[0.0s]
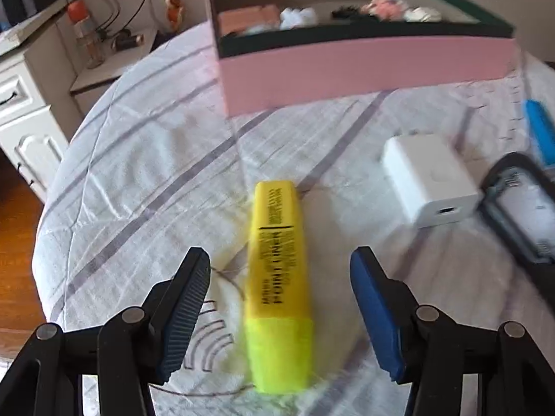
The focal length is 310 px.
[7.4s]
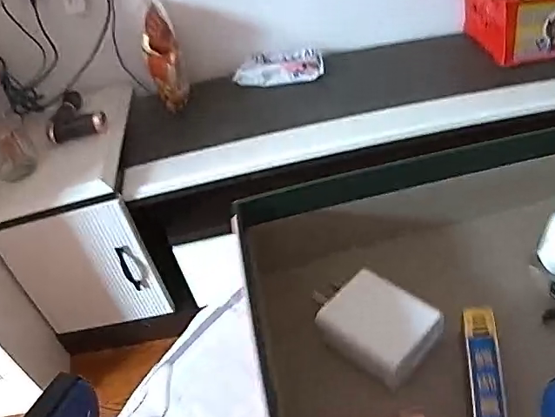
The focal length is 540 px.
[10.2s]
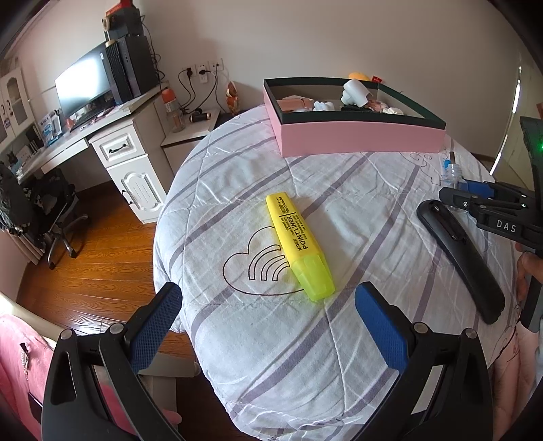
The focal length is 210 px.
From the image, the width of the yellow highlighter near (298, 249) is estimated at 3 cm.
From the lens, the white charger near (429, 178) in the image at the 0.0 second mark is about 14 cm away.
